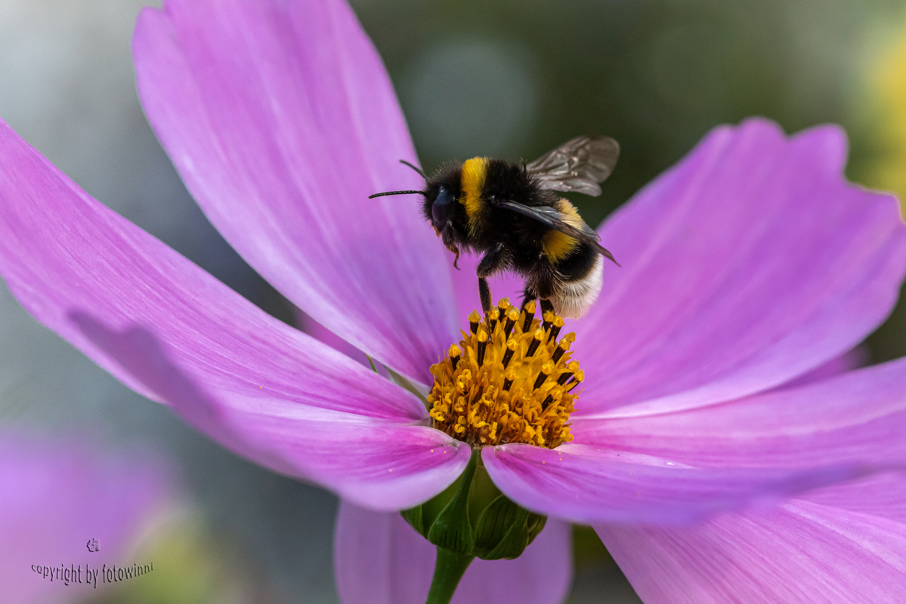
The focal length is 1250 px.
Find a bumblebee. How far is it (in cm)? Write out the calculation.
Location: (525, 221)
Endpoints: (372, 196), (612, 255)
Size in the image = √((612 − 372)² + (255 − 196)²) = 247 px
Real size ≈ 1.9 cm
Distance from the camera = focal length × real size / size in the image = 1250 × 1.9 / 247 = 9.6 cm
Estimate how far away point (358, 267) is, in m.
0.097
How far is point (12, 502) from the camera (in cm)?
7.3
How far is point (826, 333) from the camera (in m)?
0.100
